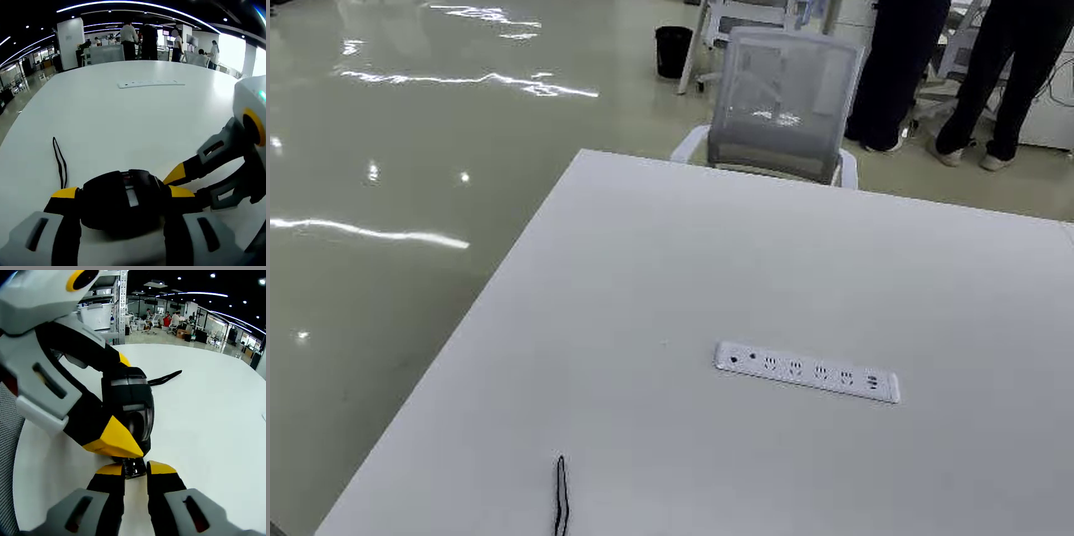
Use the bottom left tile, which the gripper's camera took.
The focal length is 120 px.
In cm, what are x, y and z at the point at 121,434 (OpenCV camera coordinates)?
(-0.8, 2.1, 7.7)

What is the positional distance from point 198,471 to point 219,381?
0.277 meters

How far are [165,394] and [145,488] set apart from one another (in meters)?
0.162

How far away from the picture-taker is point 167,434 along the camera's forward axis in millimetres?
153

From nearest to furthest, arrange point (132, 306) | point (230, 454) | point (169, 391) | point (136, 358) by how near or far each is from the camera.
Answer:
1. point (230, 454)
2. point (169, 391)
3. point (136, 358)
4. point (132, 306)

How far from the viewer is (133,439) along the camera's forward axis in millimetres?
87

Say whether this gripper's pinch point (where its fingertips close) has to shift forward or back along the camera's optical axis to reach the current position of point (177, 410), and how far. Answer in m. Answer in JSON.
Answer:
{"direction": "forward", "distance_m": 0.062}

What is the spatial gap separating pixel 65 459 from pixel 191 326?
467.8cm

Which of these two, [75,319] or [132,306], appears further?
[132,306]

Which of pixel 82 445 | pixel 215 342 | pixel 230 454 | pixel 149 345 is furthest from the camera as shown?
pixel 215 342

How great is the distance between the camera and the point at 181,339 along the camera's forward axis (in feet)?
11.059

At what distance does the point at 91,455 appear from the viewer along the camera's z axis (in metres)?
0.128

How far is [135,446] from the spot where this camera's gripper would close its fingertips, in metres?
0.048

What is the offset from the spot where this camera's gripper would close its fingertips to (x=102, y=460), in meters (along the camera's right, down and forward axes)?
(-0.045, 0.003, 0.002)

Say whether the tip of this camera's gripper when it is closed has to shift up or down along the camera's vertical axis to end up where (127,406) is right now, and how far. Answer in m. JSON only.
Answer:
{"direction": "up", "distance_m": 0.063}

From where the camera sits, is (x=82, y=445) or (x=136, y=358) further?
(x=136, y=358)

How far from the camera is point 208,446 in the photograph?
0.135 meters

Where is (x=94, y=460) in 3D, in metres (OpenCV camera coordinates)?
(-0.047, 0.069, 0.124)

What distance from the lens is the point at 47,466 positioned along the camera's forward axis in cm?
10.8

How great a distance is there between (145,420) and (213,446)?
122mm

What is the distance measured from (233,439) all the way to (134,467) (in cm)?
17.3

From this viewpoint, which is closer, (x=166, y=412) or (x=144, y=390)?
(x=144, y=390)

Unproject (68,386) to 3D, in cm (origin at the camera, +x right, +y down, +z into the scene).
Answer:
(-3.8, -1.0, 6.1)

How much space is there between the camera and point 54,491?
0.086 metres

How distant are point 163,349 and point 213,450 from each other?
1.259ft

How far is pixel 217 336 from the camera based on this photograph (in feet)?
10.954

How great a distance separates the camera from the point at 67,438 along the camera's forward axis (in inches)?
5.65
